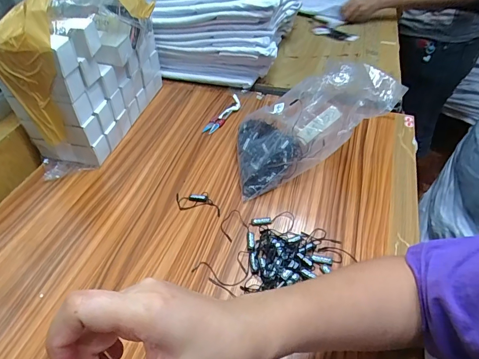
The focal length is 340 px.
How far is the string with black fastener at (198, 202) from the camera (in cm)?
51.3
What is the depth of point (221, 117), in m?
0.668
